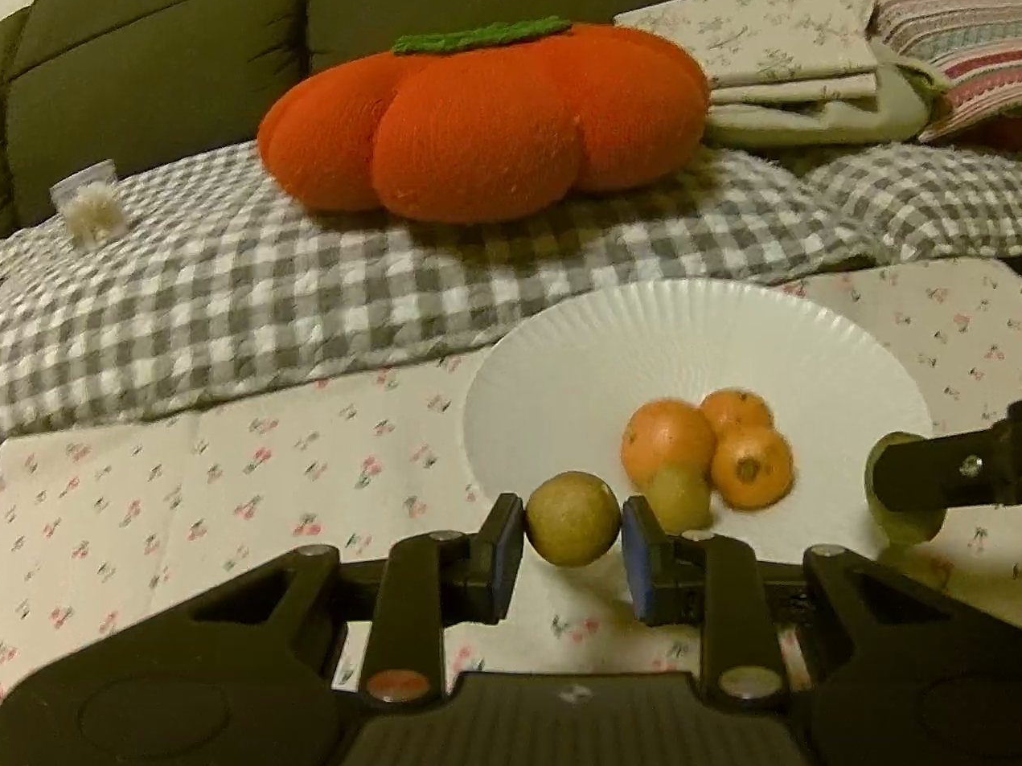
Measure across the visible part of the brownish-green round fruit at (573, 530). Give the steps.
Actual size ≈ 2.5 cm
Opposite edges: (573, 471), (573, 567)
Size in the image = 567 - 471 = 96 px
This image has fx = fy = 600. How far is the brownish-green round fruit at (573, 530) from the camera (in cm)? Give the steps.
Depth = focal length · actual size / size in the image = 600 · 2.5 / 96 = 15.6 cm
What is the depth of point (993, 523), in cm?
22.5
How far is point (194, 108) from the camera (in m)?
0.660
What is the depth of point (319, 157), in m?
0.335
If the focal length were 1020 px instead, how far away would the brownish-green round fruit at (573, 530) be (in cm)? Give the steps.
Depth = focal length · actual size / size in the image = 1020 · 2.5 / 96 = 26.6 cm
